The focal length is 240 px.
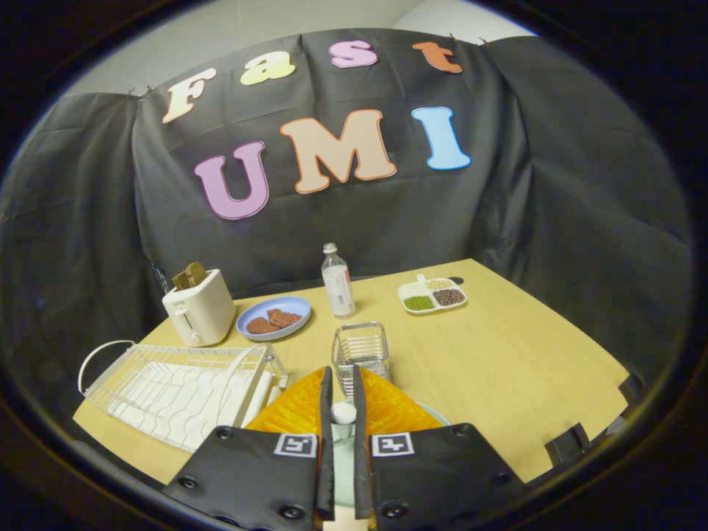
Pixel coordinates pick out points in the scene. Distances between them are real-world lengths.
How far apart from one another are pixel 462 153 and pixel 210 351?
3.396ft

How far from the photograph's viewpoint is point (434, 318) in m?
0.501

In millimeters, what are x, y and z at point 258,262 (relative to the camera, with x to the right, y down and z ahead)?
(-363, -17, 872)

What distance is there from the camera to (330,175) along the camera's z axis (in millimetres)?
777

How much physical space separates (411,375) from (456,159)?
82.0cm

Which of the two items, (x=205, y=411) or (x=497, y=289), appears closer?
(x=205, y=411)

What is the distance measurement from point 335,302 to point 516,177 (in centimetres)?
90.1

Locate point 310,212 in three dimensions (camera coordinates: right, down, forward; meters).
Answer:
(-0.151, -0.215, 0.817)

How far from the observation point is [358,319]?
56.8 centimetres

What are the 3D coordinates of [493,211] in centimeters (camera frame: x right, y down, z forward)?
(54.7, -24.9, 81.9)

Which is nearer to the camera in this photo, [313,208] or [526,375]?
[526,375]

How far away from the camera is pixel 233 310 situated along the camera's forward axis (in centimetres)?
66.6

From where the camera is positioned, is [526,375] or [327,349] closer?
[526,375]

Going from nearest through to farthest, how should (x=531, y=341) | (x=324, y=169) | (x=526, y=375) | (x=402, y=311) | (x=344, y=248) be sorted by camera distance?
(x=526, y=375), (x=531, y=341), (x=402, y=311), (x=324, y=169), (x=344, y=248)

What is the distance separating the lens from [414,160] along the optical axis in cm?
76.3

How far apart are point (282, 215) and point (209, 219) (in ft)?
0.996

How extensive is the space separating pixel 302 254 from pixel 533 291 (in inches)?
38.87

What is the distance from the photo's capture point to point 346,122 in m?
0.713

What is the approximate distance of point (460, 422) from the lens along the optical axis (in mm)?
240

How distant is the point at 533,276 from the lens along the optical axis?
0.834 metres

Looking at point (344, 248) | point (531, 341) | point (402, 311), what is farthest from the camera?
point (344, 248)

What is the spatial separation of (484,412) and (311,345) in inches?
14.85

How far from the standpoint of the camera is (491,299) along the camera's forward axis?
0.527 metres
